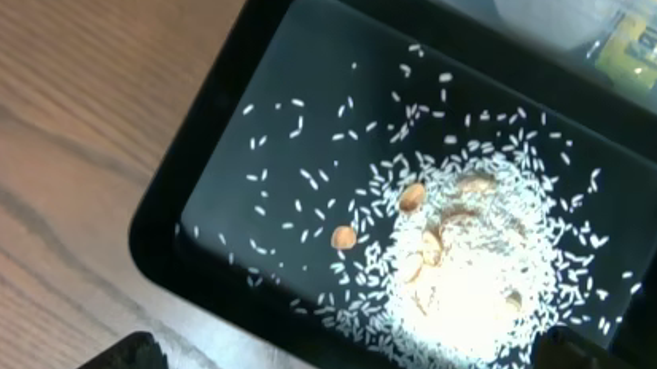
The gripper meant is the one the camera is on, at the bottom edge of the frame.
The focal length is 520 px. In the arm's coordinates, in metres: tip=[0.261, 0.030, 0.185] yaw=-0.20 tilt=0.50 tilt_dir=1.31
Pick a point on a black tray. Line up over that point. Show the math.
Black tray: pixel (331, 21)
Spot straight below the gripper: (330, 251)
Error right in the picture: about -0.001 m
Error up in the picture: about 0.129 m
Picture right, in the arm's axes = (cos(yaw), sin(yaw)) = (cos(-0.20), sin(-0.20)) = (0.980, -0.199)
Picture up, in the arm's axes = (-sin(yaw), cos(yaw)) = (0.199, 0.980)
Move = error right * picture right + error up * picture up = -0.001 * (0.980, -0.199) + 0.129 * (0.199, 0.980) = (0.025, 0.127) m
Goal = tip + move = (0.261, 0.030) + (0.025, 0.127) = (0.286, 0.157) m
Distance to move = sqrt(0.025^2 + 0.127^2) = 0.129 m
Lined up before moving (within 0.02 m)? 0.129 >= 0.02, so no
